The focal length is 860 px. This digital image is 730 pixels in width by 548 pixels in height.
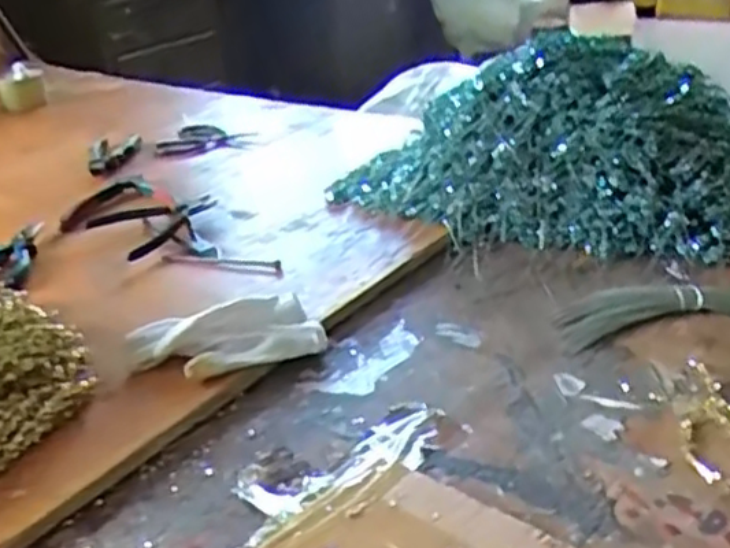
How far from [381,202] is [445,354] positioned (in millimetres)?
278

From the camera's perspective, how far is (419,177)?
922mm

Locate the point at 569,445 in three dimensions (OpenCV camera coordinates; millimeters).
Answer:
(145, 122, 611)

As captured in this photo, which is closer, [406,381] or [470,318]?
[406,381]

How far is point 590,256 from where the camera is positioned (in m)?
0.837

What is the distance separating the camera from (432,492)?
58.2cm

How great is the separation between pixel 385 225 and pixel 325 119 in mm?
429

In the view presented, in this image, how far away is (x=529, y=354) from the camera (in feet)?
2.311

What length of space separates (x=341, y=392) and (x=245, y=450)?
3.73 inches

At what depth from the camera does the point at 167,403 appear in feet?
2.243

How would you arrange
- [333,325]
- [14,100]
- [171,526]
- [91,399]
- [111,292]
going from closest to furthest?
1. [171,526]
2. [91,399]
3. [333,325]
4. [111,292]
5. [14,100]

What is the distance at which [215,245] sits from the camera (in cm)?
92.3

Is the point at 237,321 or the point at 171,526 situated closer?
the point at 171,526

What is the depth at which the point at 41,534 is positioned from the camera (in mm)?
584

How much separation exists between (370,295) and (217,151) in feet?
1.595

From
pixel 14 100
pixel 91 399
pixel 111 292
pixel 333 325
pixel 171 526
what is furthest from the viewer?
pixel 14 100

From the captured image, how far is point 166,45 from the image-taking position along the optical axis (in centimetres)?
240.7

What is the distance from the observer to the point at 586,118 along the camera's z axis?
0.846m

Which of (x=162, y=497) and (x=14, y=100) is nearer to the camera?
(x=162, y=497)

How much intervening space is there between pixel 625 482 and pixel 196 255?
1.722ft

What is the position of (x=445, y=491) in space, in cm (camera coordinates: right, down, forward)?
(5.4, 14.6, 58.0)

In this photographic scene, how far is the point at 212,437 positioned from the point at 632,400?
31.8cm

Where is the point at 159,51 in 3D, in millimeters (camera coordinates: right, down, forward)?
(-574, -622, 2426)
